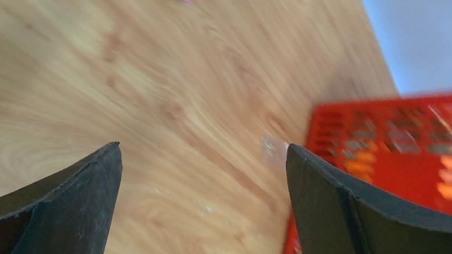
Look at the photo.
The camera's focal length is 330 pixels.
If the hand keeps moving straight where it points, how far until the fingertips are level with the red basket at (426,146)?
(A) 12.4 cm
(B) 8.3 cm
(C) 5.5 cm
(A) 12.4 cm
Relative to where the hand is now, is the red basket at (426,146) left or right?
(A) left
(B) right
(B) right
